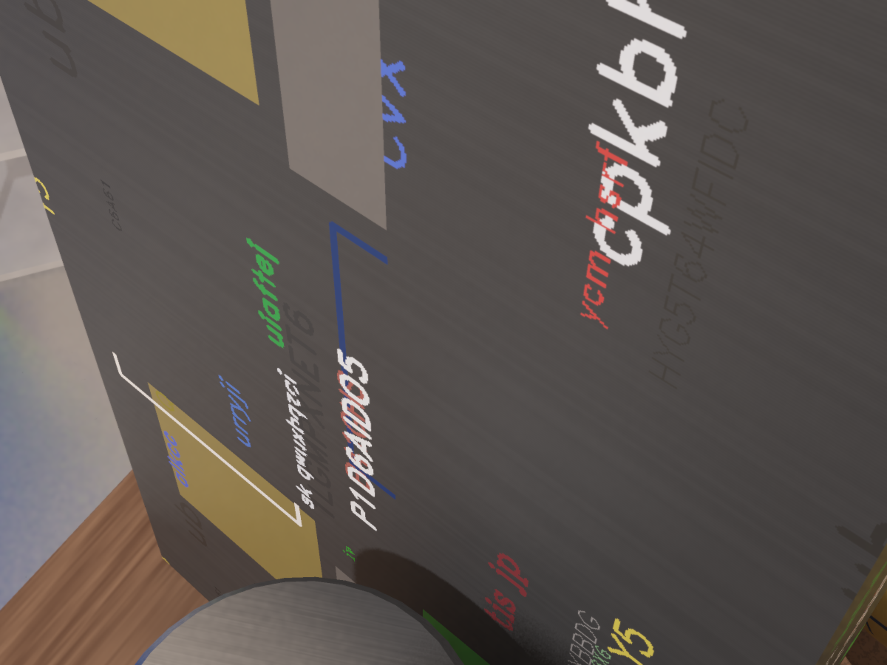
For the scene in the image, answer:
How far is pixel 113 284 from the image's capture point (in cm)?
25.0

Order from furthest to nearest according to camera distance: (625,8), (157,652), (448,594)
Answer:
(448,594)
(157,652)
(625,8)

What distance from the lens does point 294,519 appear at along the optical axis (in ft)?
0.84

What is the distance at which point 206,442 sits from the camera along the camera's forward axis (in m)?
0.27

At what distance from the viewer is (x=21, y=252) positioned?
146.2 cm

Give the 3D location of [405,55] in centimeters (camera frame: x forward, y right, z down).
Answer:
(13.4, -0.5, -3.3)

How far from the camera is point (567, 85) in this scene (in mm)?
118

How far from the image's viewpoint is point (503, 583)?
0.651 ft

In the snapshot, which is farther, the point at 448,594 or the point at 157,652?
the point at 448,594

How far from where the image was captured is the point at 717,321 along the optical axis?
12.3 centimetres

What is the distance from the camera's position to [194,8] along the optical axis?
16.1 cm

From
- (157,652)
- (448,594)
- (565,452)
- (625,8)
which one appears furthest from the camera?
(448,594)

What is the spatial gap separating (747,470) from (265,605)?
99 mm

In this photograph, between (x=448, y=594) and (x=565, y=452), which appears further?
(x=448, y=594)

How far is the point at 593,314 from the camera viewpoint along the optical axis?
0.450 feet

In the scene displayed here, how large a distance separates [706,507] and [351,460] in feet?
0.29

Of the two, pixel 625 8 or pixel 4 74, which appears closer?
pixel 625 8

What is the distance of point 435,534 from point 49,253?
1.36 metres

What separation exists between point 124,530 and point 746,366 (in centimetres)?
29.4

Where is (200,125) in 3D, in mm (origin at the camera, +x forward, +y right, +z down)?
(179, -39, -33)

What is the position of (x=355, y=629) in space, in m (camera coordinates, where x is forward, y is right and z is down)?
(0.196, -0.016, 0.052)

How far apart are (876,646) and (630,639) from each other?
204mm

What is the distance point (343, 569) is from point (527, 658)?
0.189ft
